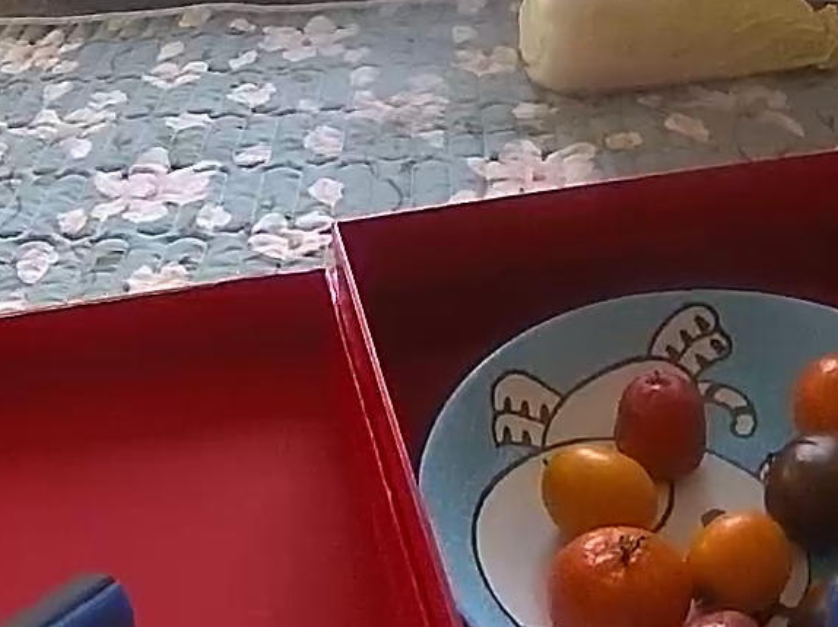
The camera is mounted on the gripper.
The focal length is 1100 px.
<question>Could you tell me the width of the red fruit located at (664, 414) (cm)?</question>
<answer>3.1 cm.</answer>
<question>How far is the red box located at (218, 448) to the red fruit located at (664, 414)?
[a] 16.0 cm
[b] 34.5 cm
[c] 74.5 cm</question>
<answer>[a]</answer>
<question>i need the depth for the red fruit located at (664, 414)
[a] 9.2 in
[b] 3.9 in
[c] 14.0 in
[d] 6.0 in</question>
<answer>[c]</answer>
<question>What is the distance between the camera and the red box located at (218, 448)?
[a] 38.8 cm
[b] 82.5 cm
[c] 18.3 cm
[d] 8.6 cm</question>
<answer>[a]</answer>
